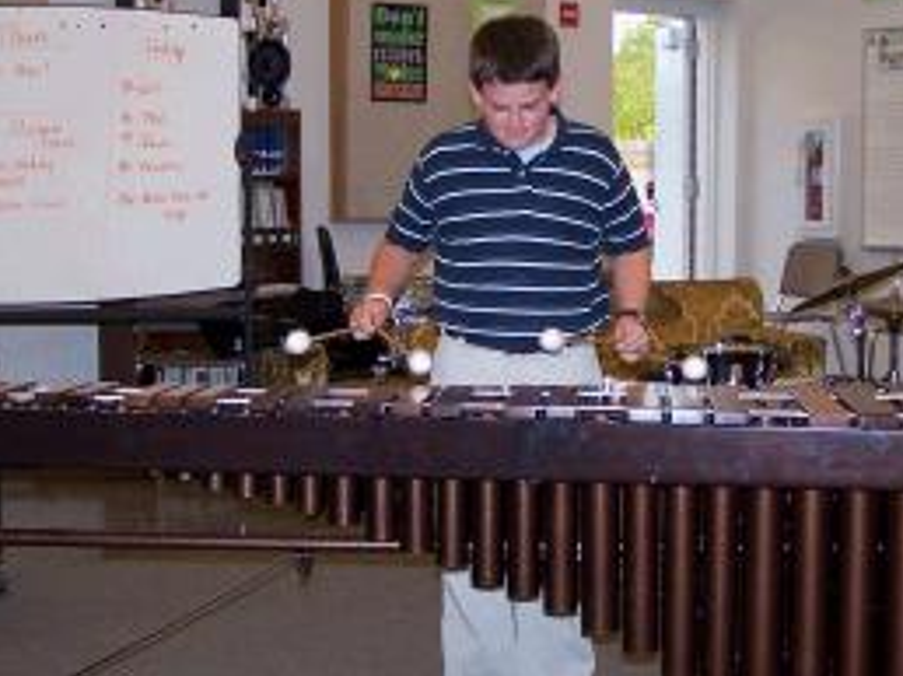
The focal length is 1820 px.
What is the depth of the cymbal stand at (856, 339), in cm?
755.9
